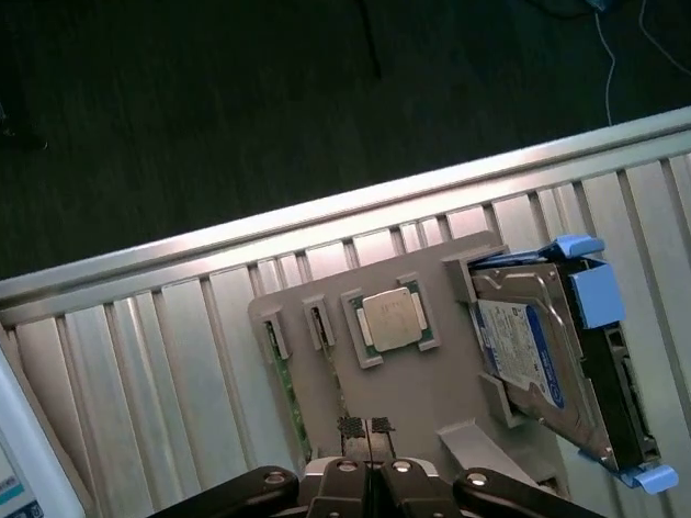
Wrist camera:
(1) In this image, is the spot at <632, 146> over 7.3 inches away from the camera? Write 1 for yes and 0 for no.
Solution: 1
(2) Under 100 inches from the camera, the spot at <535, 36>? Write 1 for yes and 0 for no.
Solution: 1
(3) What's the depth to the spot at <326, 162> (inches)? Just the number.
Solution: 48.0
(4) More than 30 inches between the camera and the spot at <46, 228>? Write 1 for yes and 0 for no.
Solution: 1
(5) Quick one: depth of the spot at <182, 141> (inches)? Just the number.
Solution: 47.6
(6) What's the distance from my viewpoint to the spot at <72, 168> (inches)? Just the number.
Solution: 46.8
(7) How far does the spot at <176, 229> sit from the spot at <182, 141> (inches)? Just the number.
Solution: 9.9
